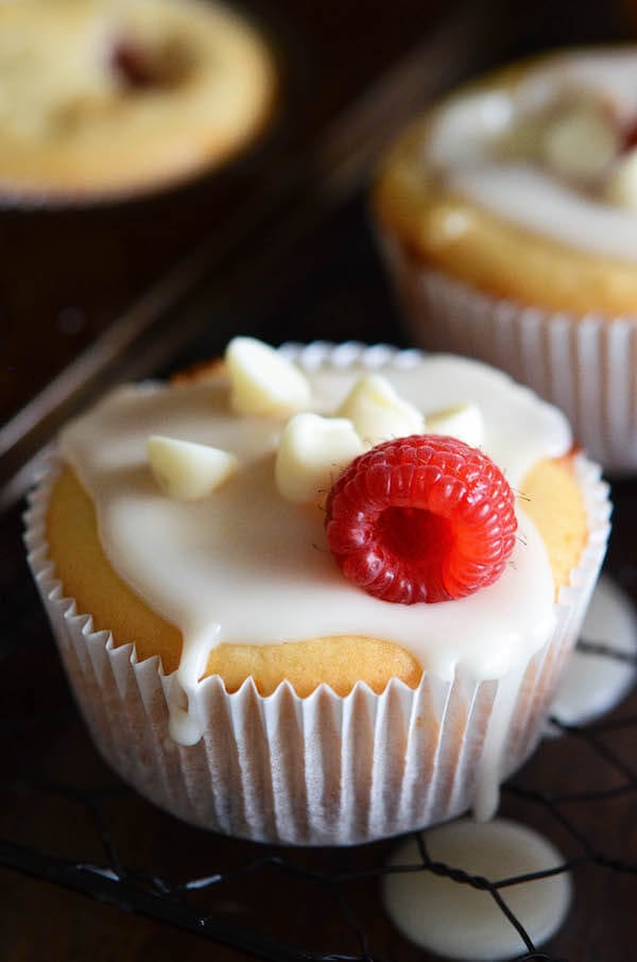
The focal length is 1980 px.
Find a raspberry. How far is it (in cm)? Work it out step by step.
Position in the image: (422, 519)
Opposite edges: (326, 524), (515, 517)
Size in the image = √((515 - 326)² + (524 - 517)²) = 189 px
True size ≈ 2.1 cm
Depth = focal length · true size / size in the image = 1980 · 2.1 / 189 = 22.0 cm
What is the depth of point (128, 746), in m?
0.236
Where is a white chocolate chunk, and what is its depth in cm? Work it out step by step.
Position in the image: (313, 456)
Opposite edges: (281, 494), (344, 417)
Size in the image = √((344 - 281)² + (494 - 417)²) = 99 px
True size ≈ 1.1 cm
Depth = focal length · true size / size in the image = 1980 · 1.1 / 99 = 22.0 cm
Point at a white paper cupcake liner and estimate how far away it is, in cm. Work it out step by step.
Position in the image: (319, 732)
Opposite edges: (89, 727), (539, 723)
Size in the image = √((539 - 89)² + (727 - 723)²) = 450 px
True size ≈ 5.2 cm
Depth = focal length · true size / size in the image = 1980 · 5.2 / 450 = 22.9 cm
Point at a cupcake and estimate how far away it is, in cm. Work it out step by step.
Position in the image: (320, 584)
Opposite edges: (48, 610), (600, 563)
Size in the image = √((600 - 48)² + (610 - 563)²) = 554 px
True size ≈ 6.4 cm
Depth = focal length · true size / size in the image = 1980 · 6.4 / 554 = 22.9 cm
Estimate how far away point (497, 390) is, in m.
0.251
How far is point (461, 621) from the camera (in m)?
0.219
